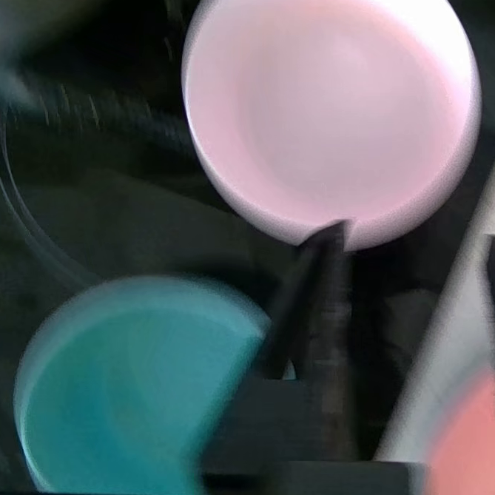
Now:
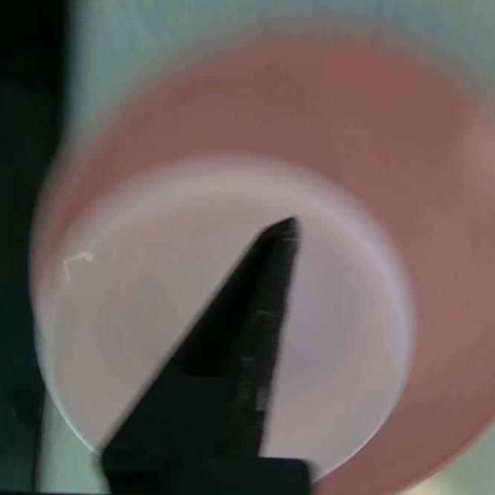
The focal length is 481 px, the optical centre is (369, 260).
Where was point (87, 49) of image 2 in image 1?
[460, 290]
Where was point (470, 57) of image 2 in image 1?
out of view
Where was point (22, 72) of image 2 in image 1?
[416, 300]
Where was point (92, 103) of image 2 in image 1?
[454, 325]
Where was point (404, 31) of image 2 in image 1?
out of view
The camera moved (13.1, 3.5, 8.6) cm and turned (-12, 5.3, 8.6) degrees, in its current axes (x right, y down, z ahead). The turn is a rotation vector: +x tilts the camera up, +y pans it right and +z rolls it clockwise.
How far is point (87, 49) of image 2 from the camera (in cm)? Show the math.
Match in image 1: (460, 290)
Lens distortion: small
Without the rotation = (460, 290) rotated by (12, -5.3, -8.6) degrees = (411, 179)
Parallax in x = 411 - 87 = 324 px
Pixels from centre = 411 - 369 = 42 px
Depth = (focal length * move right - pixels from centre * move ahead) / parallax = (481 * 13.1 - 42 * 8.6) / 324 = (6301.1 - 361.2) / 324 = 5939.9 / 324 = 18.3 cm
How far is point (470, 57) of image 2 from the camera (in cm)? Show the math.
Match in image 1: out of view, so can't triangulate
Depth ~ 21.3 cm
